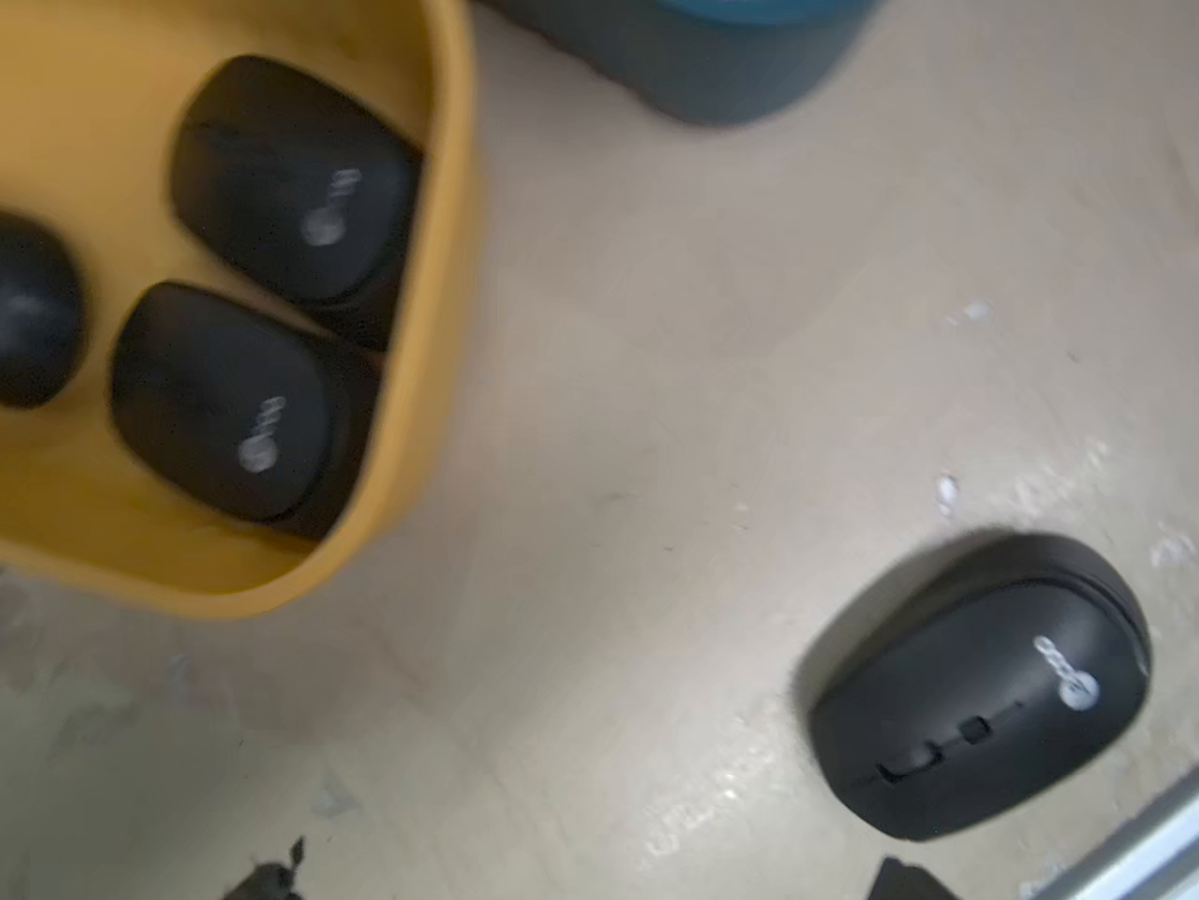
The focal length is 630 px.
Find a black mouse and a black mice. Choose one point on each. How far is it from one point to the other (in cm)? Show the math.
Black mouse: pixel (996, 681), depth ~ 17.1 cm
Black mice: pixel (294, 175), depth ~ 17.0 cm
Difference across the image ~ 23.1 cm
Depth difference = 17.1 - 17.0 = 0.1 cm
Total distance = sqrt(difference across the image**2 + depth difference**2) = sqrt(23.1**2 + 0.1**2) = 23.1 cm
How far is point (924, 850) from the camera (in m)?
0.202
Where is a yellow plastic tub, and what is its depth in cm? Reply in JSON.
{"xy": [20, 101], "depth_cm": 20.4}
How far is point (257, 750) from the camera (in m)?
0.219
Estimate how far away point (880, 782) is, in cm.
18.5
